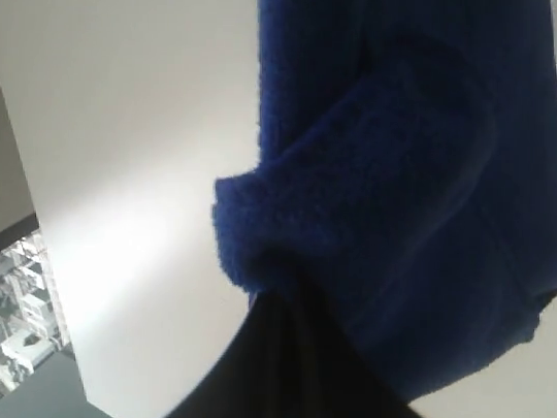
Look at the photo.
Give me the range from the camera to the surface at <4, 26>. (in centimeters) approx. 53.5cm
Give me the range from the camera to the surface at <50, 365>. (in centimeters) approx. 217.6cm
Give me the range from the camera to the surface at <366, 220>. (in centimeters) approx. 11.7cm
